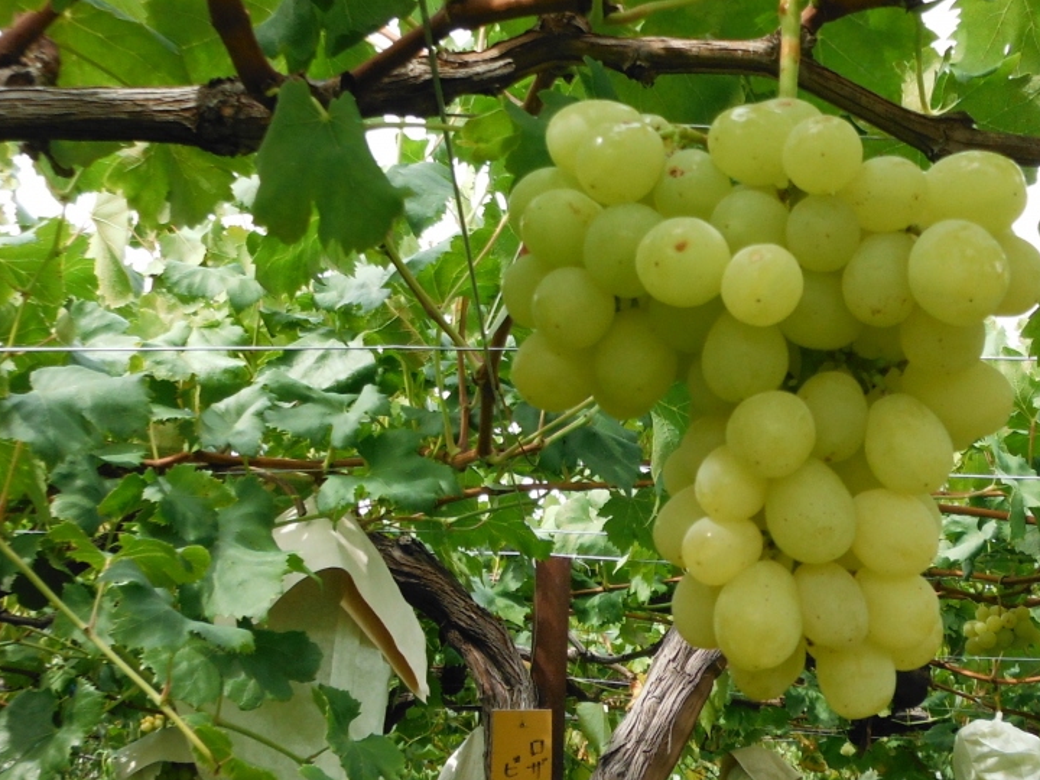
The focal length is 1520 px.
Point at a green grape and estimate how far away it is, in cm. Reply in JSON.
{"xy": [962, 400], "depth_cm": 44.8}
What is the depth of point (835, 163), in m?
0.420
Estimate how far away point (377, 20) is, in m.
0.609
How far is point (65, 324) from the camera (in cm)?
99.8
